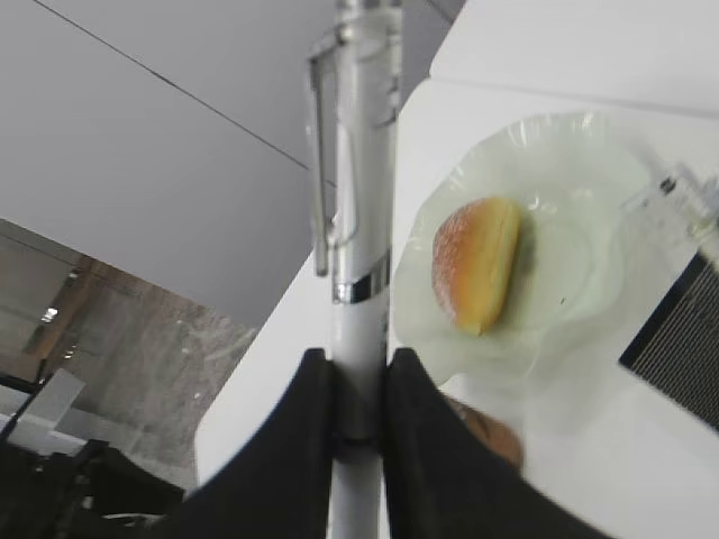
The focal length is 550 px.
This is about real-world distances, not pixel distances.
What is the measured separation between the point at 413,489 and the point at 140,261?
4.050 ft

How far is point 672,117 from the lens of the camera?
403 mm

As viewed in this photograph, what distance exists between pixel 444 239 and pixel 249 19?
0.814 meters

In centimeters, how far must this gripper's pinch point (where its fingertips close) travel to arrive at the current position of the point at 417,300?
35.3

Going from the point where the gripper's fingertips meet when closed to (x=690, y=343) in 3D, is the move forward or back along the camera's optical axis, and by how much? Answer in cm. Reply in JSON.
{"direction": "forward", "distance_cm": 12.0}

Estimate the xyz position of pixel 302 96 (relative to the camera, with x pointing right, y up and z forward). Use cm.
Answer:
(-12.4, 31.8, 115.6)

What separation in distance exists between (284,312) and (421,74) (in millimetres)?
687

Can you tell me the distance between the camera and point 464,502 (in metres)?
0.066

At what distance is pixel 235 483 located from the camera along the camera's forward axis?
71 mm

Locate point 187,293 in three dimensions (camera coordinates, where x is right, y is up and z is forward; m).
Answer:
(-0.401, -0.105, 1.265)

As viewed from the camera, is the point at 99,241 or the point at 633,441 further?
the point at 99,241

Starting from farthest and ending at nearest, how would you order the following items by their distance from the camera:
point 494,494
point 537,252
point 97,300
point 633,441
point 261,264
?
point 97,300 > point 261,264 > point 537,252 > point 633,441 > point 494,494

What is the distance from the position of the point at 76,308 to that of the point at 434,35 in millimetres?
3137

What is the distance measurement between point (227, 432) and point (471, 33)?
2.045 ft

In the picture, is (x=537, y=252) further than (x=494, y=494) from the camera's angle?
Yes

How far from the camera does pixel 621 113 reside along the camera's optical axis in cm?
44.3

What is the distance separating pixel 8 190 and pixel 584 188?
42.10 inches

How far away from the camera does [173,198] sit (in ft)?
3.819

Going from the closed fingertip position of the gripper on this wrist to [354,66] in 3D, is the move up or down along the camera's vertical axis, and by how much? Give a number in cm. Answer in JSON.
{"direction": "up", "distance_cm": 5.3}

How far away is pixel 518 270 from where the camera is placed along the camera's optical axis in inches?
17.85

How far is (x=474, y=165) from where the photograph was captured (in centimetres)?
48.4

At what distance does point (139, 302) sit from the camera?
3.643 metres

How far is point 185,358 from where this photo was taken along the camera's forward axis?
301.8 cm

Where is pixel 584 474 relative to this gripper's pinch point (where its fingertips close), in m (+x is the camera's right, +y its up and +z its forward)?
(0.136, -0.112, 0.215)

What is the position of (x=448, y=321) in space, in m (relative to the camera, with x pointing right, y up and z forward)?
(0.070, -0.060, 0.447)

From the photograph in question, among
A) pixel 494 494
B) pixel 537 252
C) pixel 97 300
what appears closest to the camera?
pixel 494 494

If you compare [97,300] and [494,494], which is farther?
[97,300]
